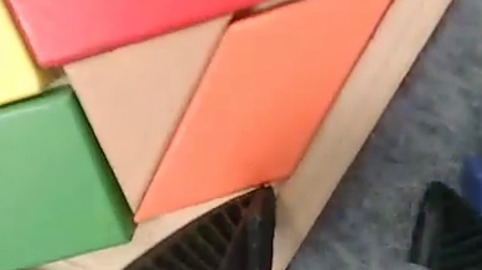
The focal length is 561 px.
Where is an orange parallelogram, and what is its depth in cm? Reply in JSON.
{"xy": [279, 89], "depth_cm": 11.4}
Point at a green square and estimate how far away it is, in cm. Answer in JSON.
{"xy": [14, 177], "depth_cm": 12.0}
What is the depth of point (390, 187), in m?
0.13
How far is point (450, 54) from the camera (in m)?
0.12
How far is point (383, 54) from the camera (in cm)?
11.0
